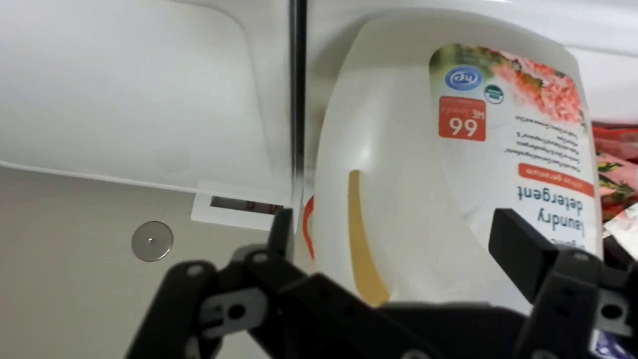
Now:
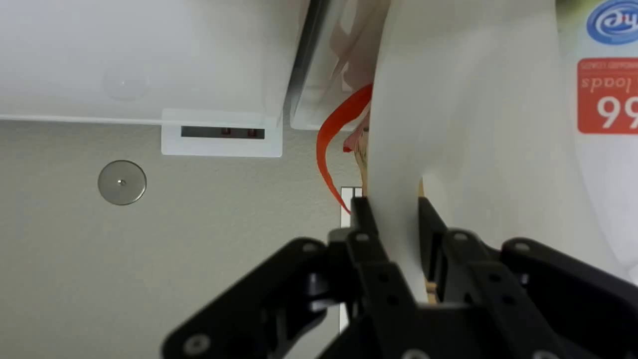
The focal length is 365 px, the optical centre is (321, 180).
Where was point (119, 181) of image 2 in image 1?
[150, 239]
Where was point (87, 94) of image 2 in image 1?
[138, 160]
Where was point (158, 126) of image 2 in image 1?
[193, 195]
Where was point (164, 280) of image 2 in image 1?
hidden
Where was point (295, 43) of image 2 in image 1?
[287, 129]
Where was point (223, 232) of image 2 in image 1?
hidden
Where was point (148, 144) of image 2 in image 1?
[181, 210]
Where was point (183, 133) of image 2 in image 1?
[212, 203]
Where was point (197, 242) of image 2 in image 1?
hidden
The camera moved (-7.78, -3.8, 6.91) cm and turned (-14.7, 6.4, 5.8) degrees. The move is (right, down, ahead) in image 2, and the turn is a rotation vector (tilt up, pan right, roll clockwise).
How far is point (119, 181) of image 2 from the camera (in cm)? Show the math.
Match in image 1: (150, 239)
Lens distortion: small
Without the rotation = (150, 239) rotated by (14.7, -6.4, -5.8) degrees = (103, 165)
Shift in x = 103 − 119 = -16 px
Pixels from centre = 103 − 321 = -218 px
Depth = (focal length × move right − pixels from centre × move ahead) / shift = (365 × (-7.78) − (-218) × 6.91) / (-16) = (-2839.7 − (-1506.38)) / (-16) = -1333.32 / (-16) = 83.3 cm
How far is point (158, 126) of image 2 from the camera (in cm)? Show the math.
Match in image 1: (193, 195)
Lens distortion: small
Without the rotation = (193, 195) rotated by (14.7, -6.4, -5.8) degrees = (140, 115)
Shift in x = 140 − 158 = -18 px
Pixels from centre = 140 − 321 = -181 px
Depth = (focal length × move right − pixels from centre × move ahead) / shift = (365 × (-7.78) − (-181) × 6.91) / (-18) = (-2839.7 − (-1250.71)) / (-18) = -1588.99 / (-18) = 88.3 cm
